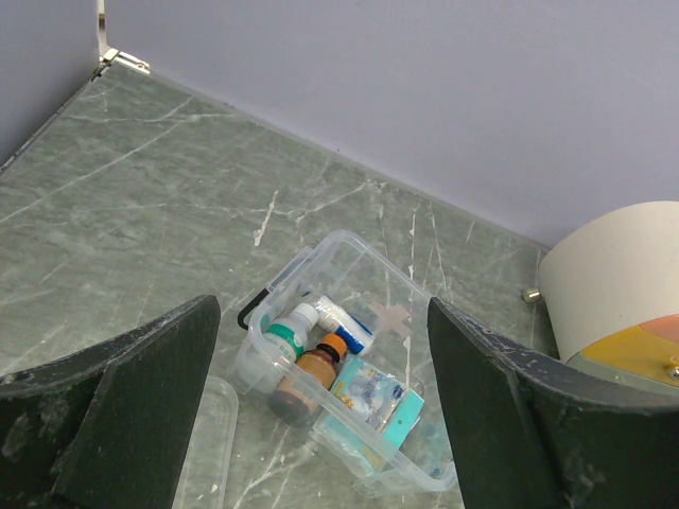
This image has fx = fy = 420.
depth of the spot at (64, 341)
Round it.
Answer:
about 38 centimeters
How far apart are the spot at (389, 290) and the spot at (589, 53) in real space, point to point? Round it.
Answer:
about 40 centimeters
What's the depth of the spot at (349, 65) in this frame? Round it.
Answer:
about 58 centimeters
